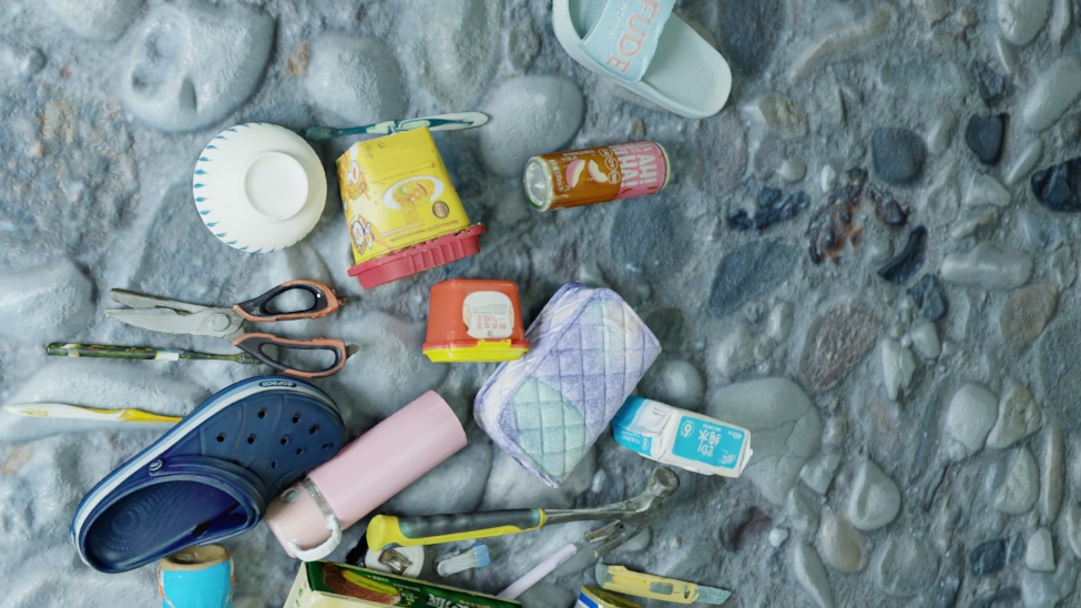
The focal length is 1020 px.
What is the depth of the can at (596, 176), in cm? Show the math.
Edges: (522, 186), (669, 164)
Physical size parallel to the image plane: about 15.2 cm
Size in the image = sqrt((669 - 522)^2 + (186 - 164)^2) = 149 px
Distance from the camera = focal length * physical size / size in the image = 1020 * 15.2 / 149 = 104.1 cm
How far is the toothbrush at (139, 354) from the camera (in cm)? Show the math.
Edges: (45, 348), (254, 358)
Physical size parallel to the image plane: about 18.4 cm
Size in the image = sqrt((254 - 45)^2 + (358 - 348)^2) = 209 px
Distance from the camera = focal length * physical size / size in the image = 1020 * 18.4 / 209 = 89.8 cm
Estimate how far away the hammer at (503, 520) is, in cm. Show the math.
Edges: (365, 540), (677, 488)
Physical size parallel to the image plane: about 31.7 cm
Size in the image = sqrt((677 - 365)^2 + (540 - 488)^2) = 316 px
Distance from the camera = focal length * physical size / size in the image = 1020 * 31.7 / 316 = 102.3 cm
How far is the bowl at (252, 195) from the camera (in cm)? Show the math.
Edges: (192, 187), (327, 187)
Physical size parallel to the image plane: about 11.8 cm
Size in the image = 327 - 192 = 135 px
Distance from the camera = focal length * physical size / size in the image = 1020 * 11.8 / 135 = 89.2 cm
